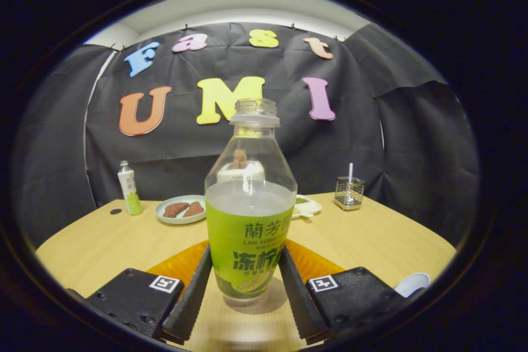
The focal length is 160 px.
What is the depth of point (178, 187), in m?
0.661
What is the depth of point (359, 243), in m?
0.241
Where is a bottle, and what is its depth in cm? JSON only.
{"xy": [250, 185], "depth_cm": 8.7}
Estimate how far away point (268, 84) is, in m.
0.628
